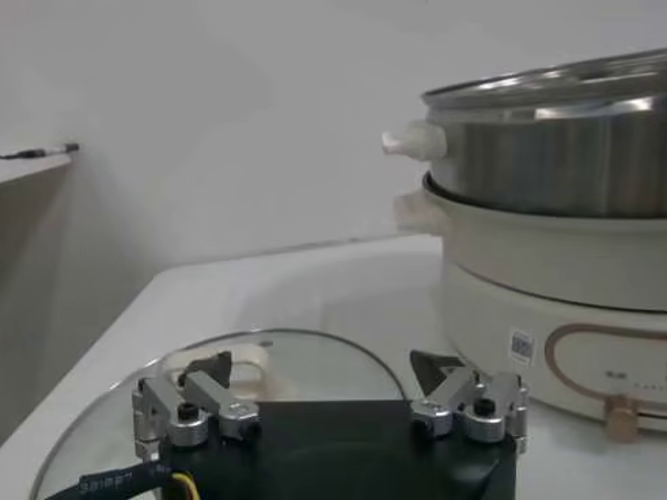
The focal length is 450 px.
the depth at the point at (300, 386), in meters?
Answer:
about 0.387 m
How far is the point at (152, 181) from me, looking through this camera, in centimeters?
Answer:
about 68.3 cm
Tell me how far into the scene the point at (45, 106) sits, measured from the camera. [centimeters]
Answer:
about 64.4 cm
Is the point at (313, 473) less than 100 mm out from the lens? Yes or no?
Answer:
no
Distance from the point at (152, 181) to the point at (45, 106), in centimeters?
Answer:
about 19.3 cm
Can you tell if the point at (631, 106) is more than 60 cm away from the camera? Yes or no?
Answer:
no
